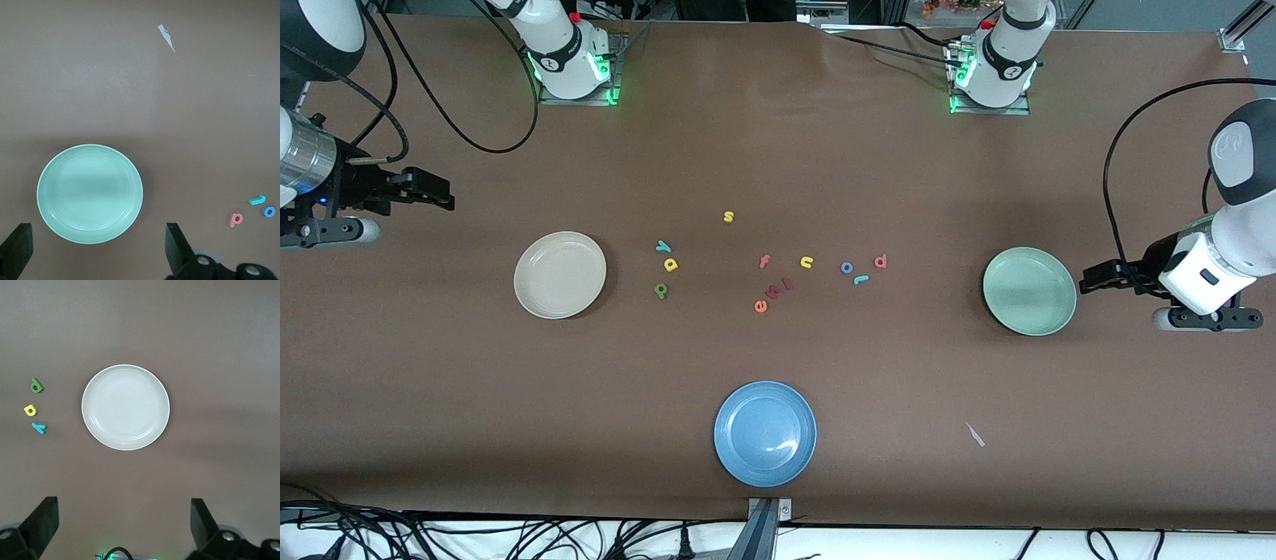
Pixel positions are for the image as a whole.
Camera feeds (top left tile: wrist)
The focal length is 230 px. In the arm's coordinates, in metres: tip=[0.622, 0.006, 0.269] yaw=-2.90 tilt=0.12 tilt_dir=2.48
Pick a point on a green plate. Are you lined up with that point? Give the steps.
Green plate: pixel (89, 194)
Going straight down, the gripper lands at: (97, 150)
Offset right in the image ≈ -0.017 m
Offset up in the image ≈ -0.090 m
Image right, in the arm's axes = (cos(yaw), sin(yaw)) = (cos(-2.90), sin(-2.90)) = (-0.971, -0.239)
Image up, in the arm's axes = (-sin(yaw), cos(yaw)) = (0.239, -0.971)
Move = offset right × image right + offset up × image up = -0.017 × (-0.971, -0.239) + (-0.090) × (0.239, -0.971) = (-0.005, 0.091) m
Target = tip + move = (0.622, 0.006) + (-0.005, 0.091) = (0.617, 0.097) m
Length of the move = √((-0.005)² + 0.091²) = 0.091 m
Lined up (within 0.02 m)? 0.091 ≥ 0.02, so no
